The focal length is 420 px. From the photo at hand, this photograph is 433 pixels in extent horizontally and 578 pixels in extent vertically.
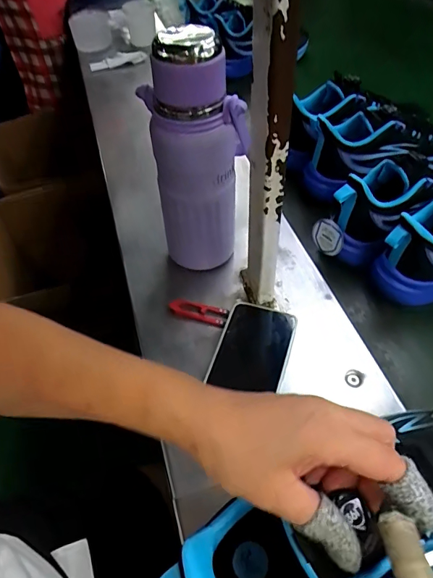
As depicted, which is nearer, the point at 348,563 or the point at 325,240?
the point at 348,563

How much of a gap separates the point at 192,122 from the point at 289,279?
0.232 m

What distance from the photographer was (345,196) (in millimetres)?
495

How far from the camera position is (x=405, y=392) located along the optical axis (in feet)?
1.481

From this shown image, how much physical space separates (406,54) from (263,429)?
3.894 ft

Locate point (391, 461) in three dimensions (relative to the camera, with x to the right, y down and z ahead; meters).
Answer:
(0.094, 0.092, 0.225)

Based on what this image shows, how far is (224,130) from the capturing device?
0.415 metres

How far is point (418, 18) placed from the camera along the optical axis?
3.389 ft

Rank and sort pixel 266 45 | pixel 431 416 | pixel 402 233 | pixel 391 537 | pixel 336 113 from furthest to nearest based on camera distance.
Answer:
pixel 336 113
pixel 402 233
pixel 431 416
pixel 266 45
pixel 391 537

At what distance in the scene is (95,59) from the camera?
98.6cm

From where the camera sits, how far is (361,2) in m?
1.037

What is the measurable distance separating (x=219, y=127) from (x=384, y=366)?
12.20 inches

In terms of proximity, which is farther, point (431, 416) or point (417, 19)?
point (417, 19)

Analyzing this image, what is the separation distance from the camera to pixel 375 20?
1044mm

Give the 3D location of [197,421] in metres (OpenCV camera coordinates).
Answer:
(-0.010, 0.073, 0.229)

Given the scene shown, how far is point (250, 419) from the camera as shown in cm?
23.0

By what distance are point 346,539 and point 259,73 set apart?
0.309 meters

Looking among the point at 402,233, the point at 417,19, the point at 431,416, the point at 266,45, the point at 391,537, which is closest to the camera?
the point at 391,537

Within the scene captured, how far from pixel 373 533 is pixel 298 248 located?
1.170ft

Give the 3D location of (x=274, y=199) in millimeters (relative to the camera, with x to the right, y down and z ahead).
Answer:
(52, -80, 377)

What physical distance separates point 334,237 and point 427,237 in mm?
116

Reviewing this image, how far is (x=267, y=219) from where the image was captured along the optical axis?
0.396 metres

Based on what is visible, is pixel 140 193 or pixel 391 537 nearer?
pixel 391 537
